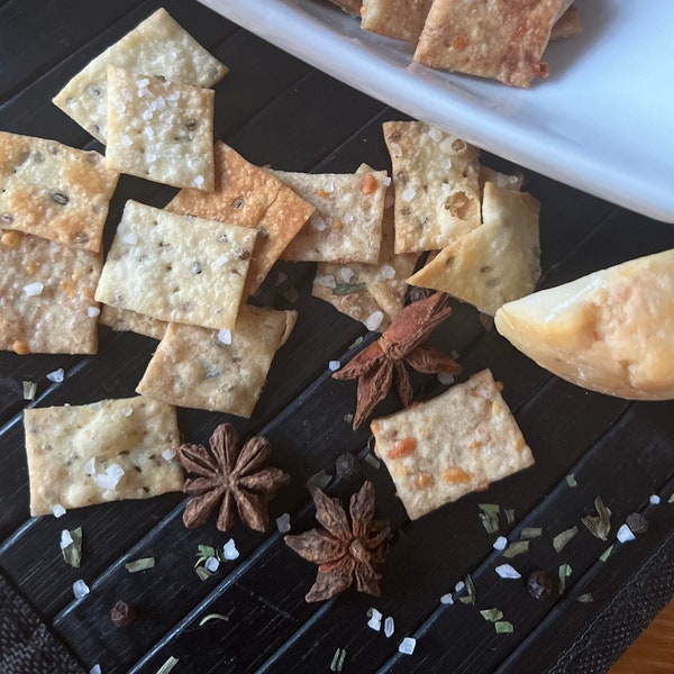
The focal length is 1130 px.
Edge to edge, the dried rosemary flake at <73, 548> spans 5 mm.
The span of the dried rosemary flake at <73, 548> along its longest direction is 10 mm.
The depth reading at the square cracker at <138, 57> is 297 mm.
